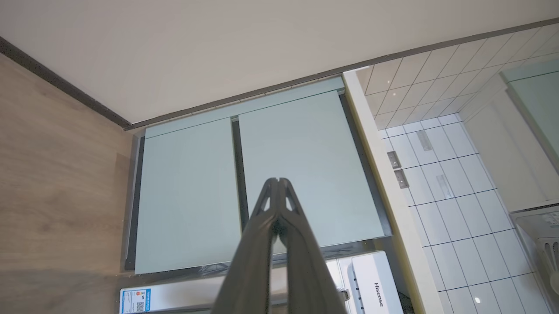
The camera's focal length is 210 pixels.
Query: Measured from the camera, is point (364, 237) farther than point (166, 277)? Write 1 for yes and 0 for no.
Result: 0
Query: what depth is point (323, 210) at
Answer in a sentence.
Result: The estimated depth of point (323, 210) from the camera is 23.7 in.
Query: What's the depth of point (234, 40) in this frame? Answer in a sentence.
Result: Point (234, 40) sits 24.7 in from the camera.
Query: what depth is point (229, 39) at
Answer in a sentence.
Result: The photo places point (229, 39) at a depth of 24.4 in.
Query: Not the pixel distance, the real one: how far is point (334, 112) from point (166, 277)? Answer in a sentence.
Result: From point (334, 112) to point (166, 277) it is 29.4 in.
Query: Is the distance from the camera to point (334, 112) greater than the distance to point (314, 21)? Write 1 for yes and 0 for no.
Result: 1
